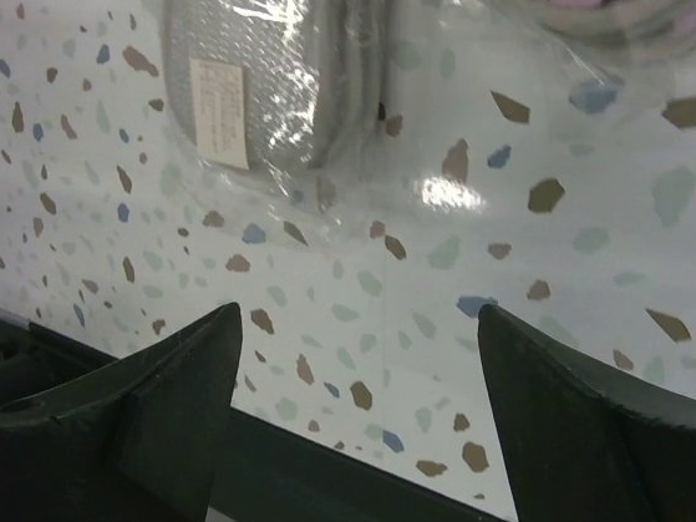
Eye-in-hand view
If I'm looking through this camera, how far away is the spot at pixel (441, 96)?
0.204 meters

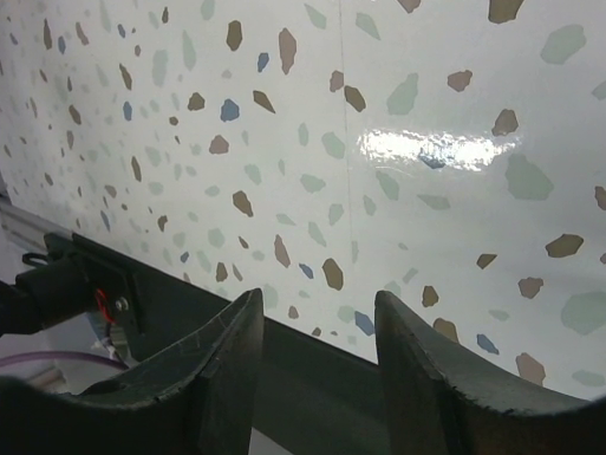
If I'm looking through this camera, how far away is the spot at pixel (311, 90)?
0.229 meters

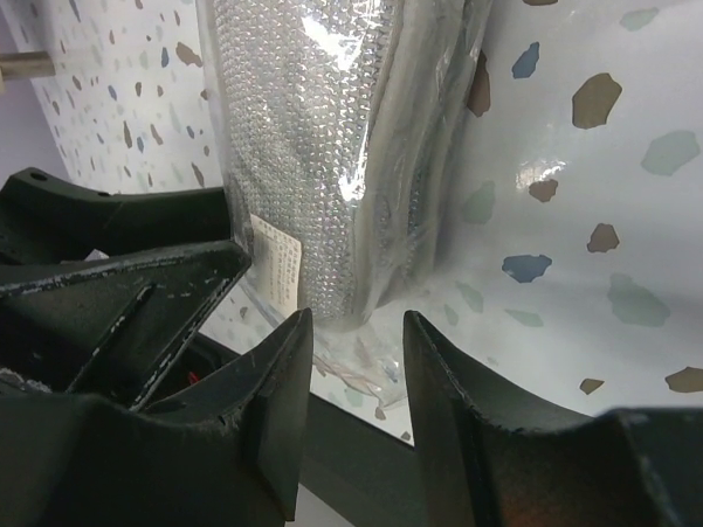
If I'm looking through this camera, how far away is the spot at pixel (551, 6)?
0.129 meters

